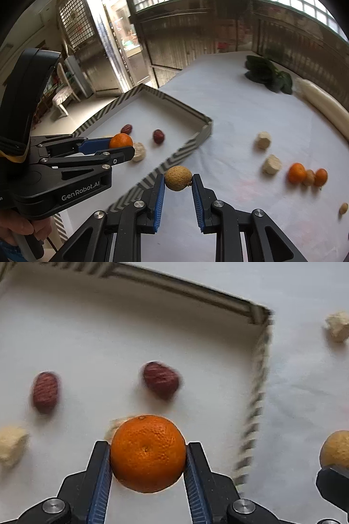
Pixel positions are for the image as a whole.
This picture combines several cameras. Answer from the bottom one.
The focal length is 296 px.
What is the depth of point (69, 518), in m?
0.07
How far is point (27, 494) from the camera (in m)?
0.16
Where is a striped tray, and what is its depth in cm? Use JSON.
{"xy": [131, 276], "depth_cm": 21.5}
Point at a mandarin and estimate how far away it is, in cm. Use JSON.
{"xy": [148, 455], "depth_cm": 10.5}
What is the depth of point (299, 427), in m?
0.19
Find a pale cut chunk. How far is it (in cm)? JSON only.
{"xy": [8, 445], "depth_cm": 15.1}
